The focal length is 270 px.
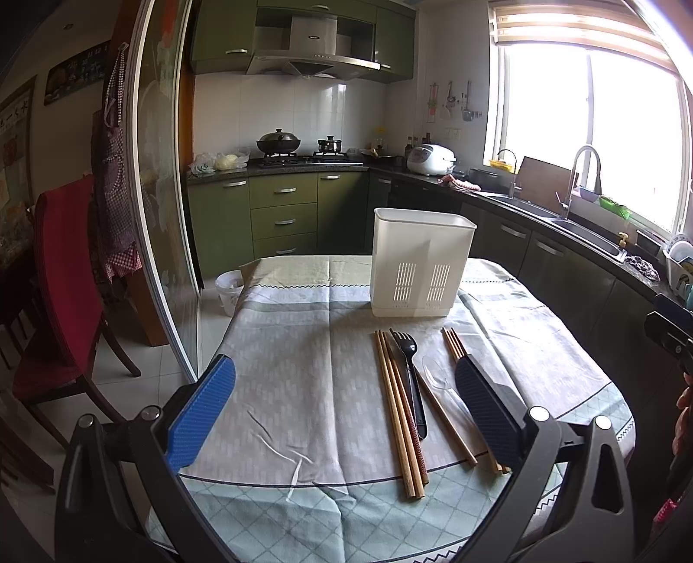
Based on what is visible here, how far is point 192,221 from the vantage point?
1.482 meters

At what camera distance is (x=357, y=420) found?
0.258 m

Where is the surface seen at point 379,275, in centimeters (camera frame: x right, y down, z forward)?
(5.0, -1.2, 38.0)

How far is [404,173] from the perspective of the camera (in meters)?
1.573

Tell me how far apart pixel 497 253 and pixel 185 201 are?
1.817 metres

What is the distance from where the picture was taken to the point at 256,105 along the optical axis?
1709mm

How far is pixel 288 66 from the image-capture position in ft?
4.828

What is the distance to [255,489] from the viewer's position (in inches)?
6.94

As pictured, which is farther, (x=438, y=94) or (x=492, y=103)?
(x=438, y=94)

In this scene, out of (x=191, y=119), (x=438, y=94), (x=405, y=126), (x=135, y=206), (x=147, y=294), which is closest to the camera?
(x=135, y=206)

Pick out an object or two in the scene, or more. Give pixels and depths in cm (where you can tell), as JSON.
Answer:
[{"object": "glass sliding door", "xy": [165, 195]}, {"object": "white slotted utensil holder", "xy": [419, 263], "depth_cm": 36.7}, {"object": "clear plastic spoon", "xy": [442, 386]}, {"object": "table", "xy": [303, 368], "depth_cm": 31.9}, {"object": "black plastic fork", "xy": [411, 382], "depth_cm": 30.1}, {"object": "red chair", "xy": [64, 281]}]

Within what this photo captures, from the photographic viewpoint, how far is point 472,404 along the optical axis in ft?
0.286

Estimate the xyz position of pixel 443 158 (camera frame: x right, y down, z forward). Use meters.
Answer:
(0.653, -0.825, 1.531)

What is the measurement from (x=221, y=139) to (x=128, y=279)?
4.429 ft

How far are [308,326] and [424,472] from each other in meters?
0.260

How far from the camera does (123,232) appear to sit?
0.780 meters

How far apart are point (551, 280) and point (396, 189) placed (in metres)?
1.096

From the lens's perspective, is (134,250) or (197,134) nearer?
(134,250)
